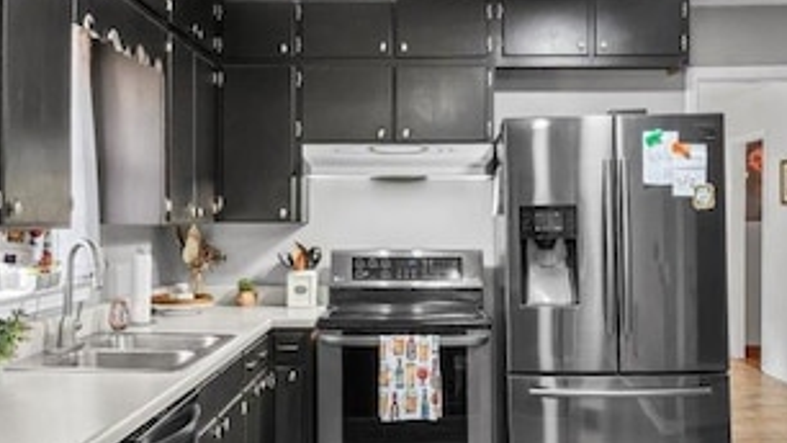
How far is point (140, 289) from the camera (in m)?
3.648
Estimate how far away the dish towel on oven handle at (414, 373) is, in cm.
364.5
